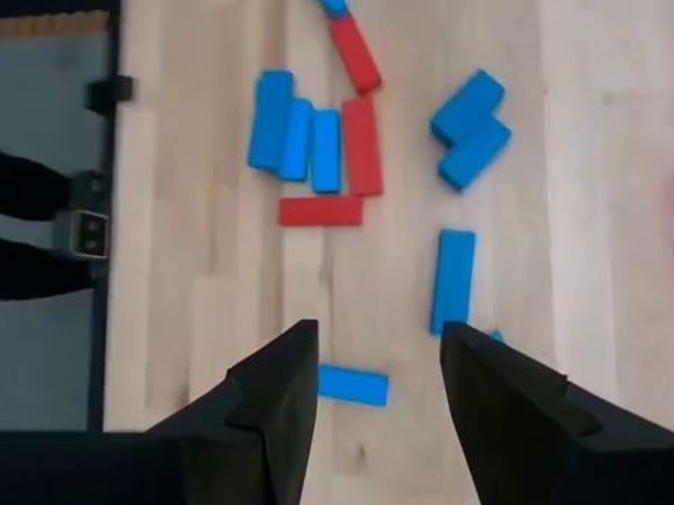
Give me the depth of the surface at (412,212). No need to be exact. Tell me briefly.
Depth: 42cm.
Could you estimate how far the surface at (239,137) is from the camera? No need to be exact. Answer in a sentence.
The camera is 46cm from the surface at (239,137).
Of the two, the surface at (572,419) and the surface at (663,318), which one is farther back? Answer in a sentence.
The surface at (663,318) is further.
